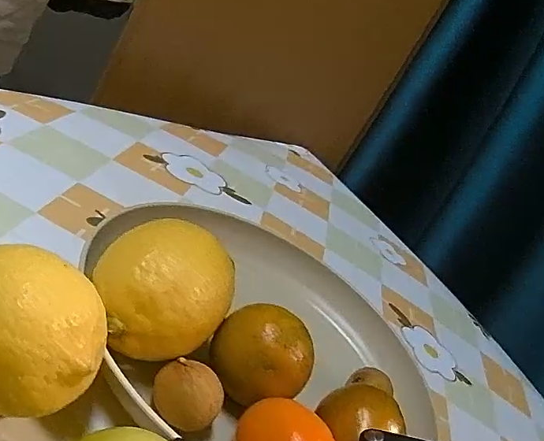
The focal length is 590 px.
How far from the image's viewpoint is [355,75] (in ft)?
2.244

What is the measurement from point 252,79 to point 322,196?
18.6 cm

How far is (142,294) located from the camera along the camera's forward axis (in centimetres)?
20.5

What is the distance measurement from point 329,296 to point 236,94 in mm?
385

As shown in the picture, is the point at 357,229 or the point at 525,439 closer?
the point at 525,439

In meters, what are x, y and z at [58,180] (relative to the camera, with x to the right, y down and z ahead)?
(-0.122, -0.025, 0.328)

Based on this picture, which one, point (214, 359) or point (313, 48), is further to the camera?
point (313, 48)

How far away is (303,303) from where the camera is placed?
1.110 feet

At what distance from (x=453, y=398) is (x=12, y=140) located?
0.332m

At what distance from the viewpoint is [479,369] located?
0.442m

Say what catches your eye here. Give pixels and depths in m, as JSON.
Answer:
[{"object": "plate", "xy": [326, 283], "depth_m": 0.347}]

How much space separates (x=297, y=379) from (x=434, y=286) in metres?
0.337

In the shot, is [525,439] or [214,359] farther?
[525,439]

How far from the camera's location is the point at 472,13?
2.106 feet

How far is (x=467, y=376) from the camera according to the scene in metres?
0.417

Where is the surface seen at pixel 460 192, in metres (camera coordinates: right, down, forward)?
(0.216, -0.038, 0.655)

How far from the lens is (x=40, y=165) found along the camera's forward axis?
1.085 ft

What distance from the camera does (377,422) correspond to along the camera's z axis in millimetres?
223
